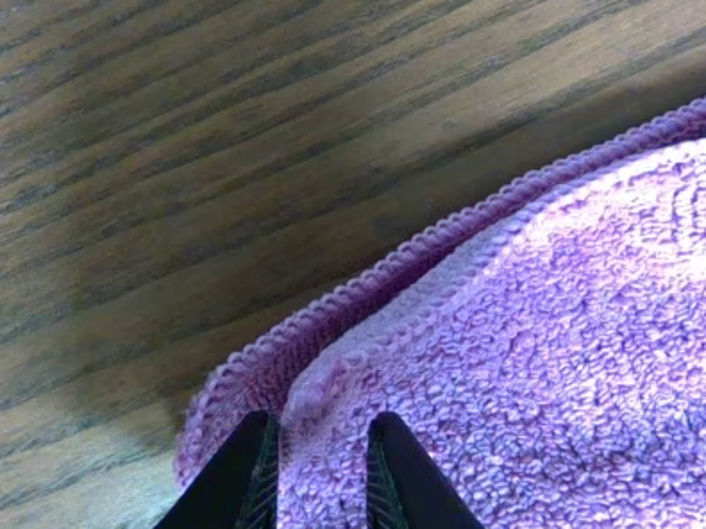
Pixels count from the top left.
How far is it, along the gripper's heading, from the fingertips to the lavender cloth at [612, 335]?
0.018 m.

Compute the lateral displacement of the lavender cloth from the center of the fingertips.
Roughly 0.056 m to the right.

